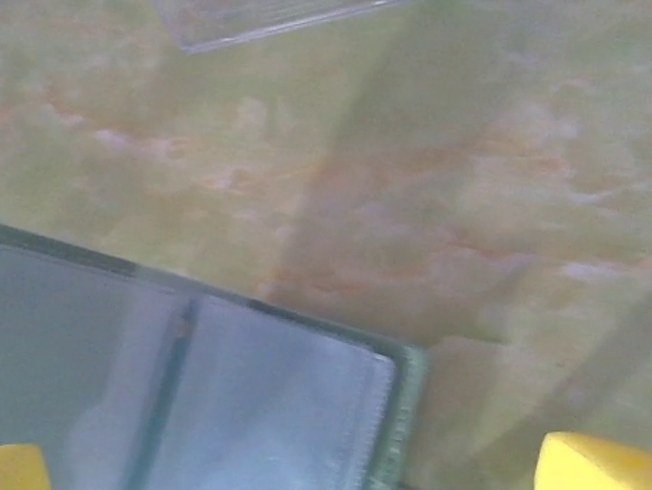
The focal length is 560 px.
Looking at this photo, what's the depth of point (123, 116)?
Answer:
0.217 meters
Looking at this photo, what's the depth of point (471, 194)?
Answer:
0.186 meters
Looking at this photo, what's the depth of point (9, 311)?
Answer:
0.136 meters
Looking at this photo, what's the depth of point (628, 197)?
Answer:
0.178 meters
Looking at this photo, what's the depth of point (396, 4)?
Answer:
0.207 meters
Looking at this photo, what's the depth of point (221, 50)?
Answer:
0.216 meters
